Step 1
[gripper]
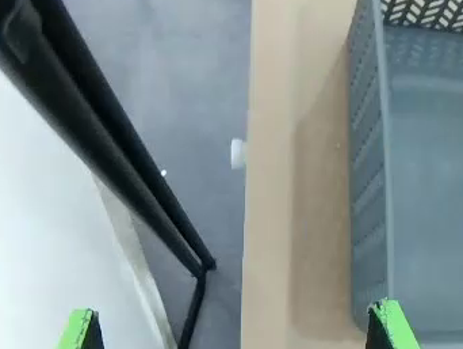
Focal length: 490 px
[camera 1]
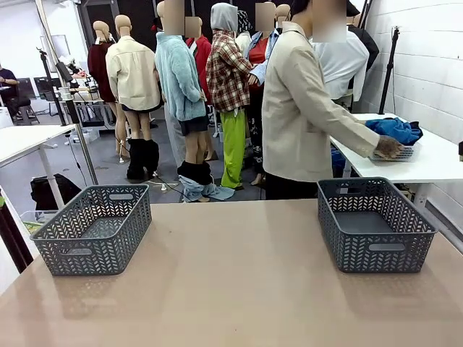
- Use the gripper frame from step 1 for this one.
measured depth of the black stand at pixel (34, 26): 0.184 m
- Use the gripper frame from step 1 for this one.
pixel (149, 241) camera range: 1.286 m
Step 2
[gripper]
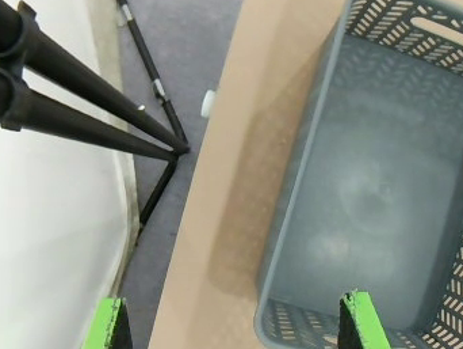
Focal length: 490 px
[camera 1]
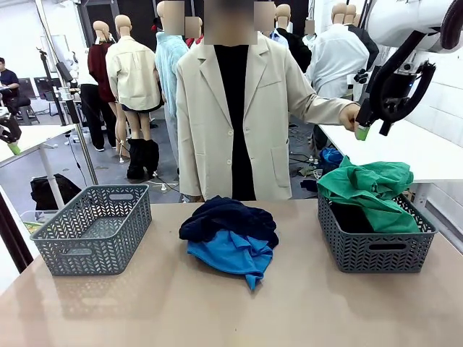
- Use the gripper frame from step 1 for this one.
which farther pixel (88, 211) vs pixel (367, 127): Pixel (88, 211)
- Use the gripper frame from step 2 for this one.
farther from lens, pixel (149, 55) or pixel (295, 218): Pixel (149, 55)
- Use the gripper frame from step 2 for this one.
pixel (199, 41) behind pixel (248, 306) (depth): 0.887 m
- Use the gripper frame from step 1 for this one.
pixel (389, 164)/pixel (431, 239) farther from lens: Pixel (431, 239)
